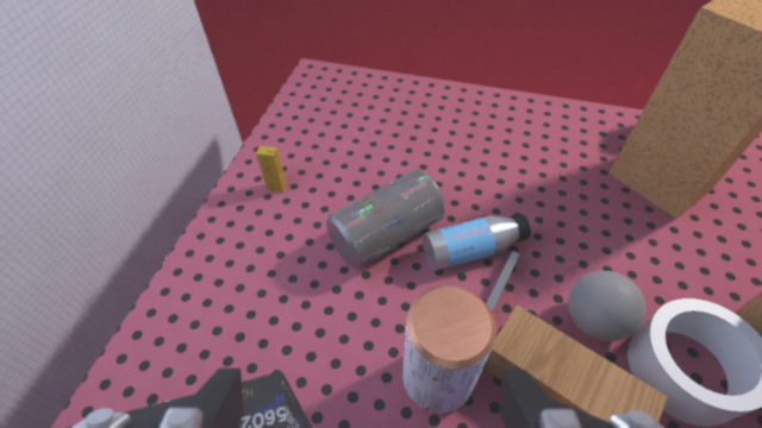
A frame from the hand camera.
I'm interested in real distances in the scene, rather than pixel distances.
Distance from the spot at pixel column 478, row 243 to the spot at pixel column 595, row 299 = 12.4 cm
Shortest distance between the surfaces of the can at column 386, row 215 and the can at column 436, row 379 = 9.7 cm
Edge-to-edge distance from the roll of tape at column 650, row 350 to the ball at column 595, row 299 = 0.4 cm
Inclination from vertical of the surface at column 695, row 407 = 0°
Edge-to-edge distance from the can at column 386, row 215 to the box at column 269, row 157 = 9.8 cm
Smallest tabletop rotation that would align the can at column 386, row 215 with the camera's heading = 56°
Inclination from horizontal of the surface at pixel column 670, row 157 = 90°
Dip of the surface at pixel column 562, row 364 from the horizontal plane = 0°
